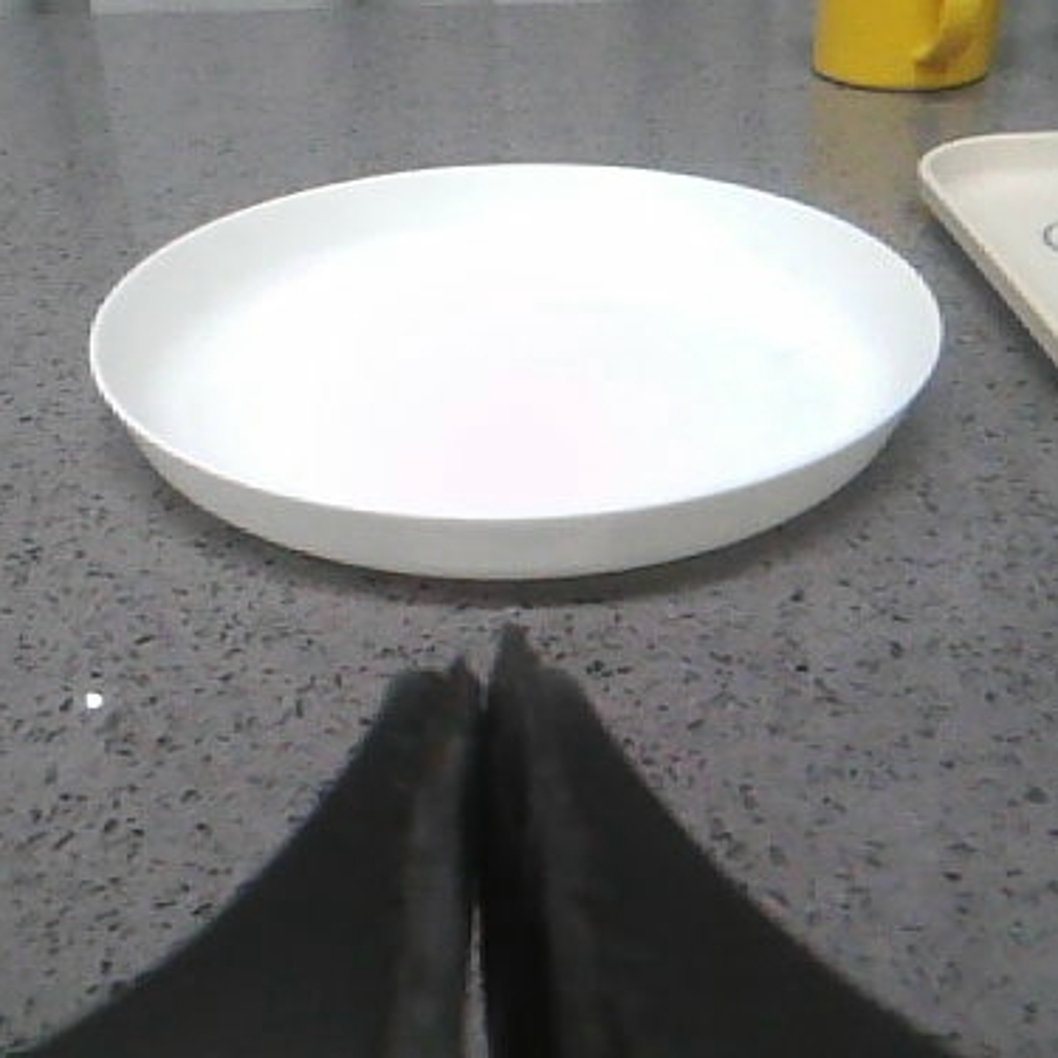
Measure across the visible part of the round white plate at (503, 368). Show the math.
Real size ~ 17.1 cm
Edges: (94, 371), (929, 371)
Size in the image = 929 - 94 = 835 px
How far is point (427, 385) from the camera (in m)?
0.319
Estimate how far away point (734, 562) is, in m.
0.253
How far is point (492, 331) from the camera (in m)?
0.345
